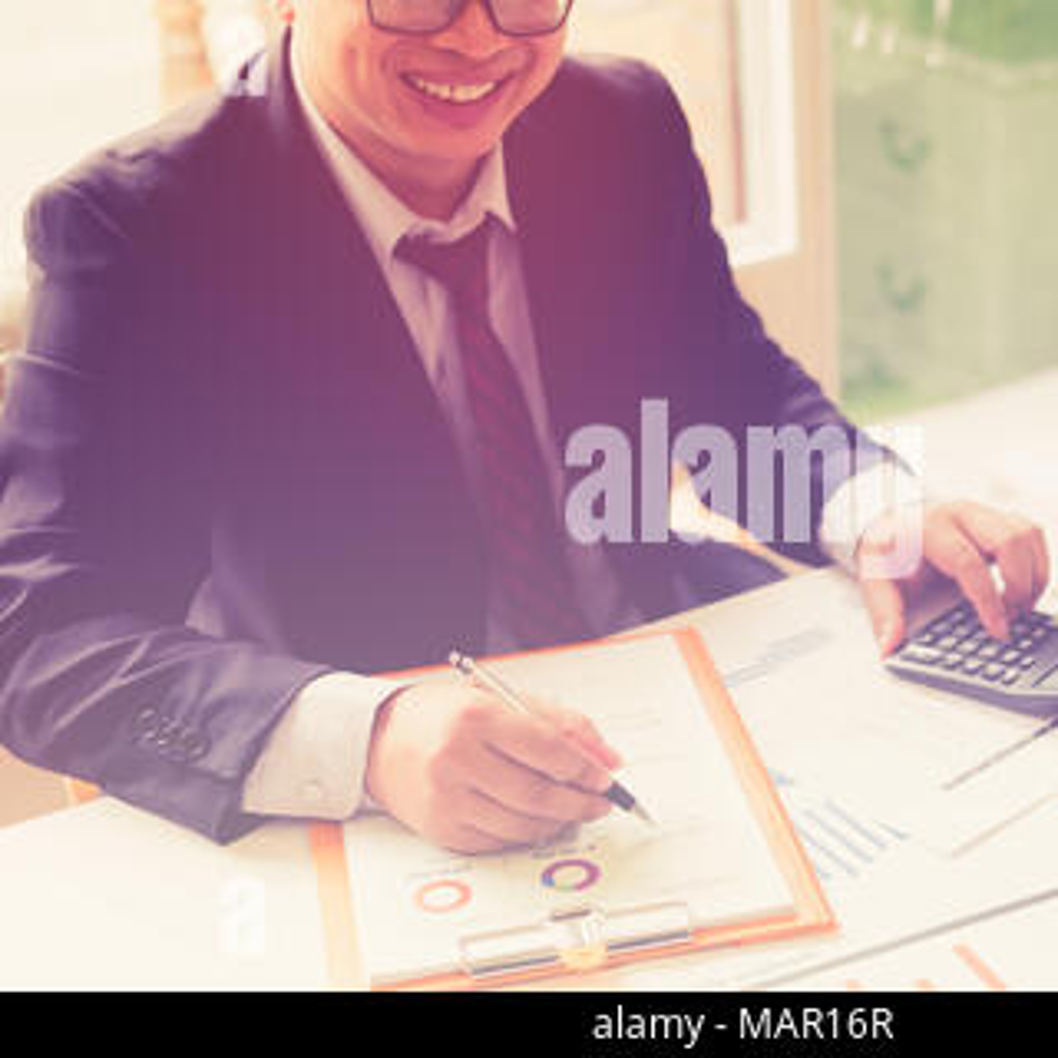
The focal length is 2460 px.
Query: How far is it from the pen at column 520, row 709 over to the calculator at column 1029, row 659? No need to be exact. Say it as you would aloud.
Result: Eleven inches
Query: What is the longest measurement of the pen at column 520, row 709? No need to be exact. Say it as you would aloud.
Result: Five inches
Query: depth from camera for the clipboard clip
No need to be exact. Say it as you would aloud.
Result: Forty-five inches
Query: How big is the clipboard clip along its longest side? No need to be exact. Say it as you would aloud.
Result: Four inches
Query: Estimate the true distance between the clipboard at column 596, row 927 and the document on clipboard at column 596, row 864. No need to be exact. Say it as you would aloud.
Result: Two inches
